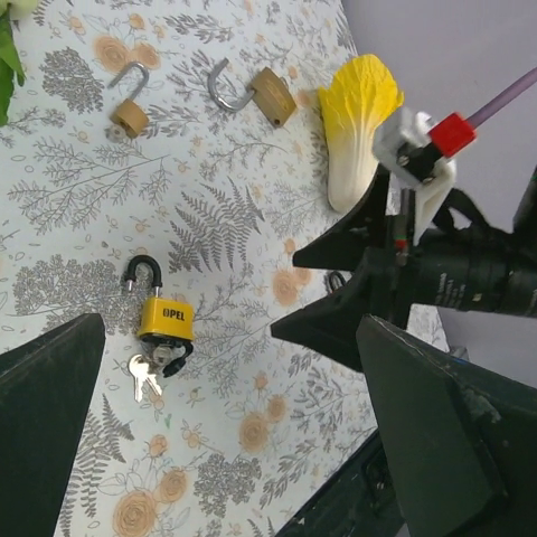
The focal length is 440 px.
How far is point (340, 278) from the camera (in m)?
0.604
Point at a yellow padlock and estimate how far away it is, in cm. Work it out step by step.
Location: (274, 101)
Edges: (256, 76), (288, 116)
Size in the image = sqrt((288 - 256)^2 + (116 - 76)^2) = 51 px
Physical size: about 6.5 cm
Depth = focal length * physical size / size in the image = 440 * 6.5 / 51 = 56.1 cm
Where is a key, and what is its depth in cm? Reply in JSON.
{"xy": [138, 364], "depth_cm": 39.1}
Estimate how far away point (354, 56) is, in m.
0.757
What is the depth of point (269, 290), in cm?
51.7
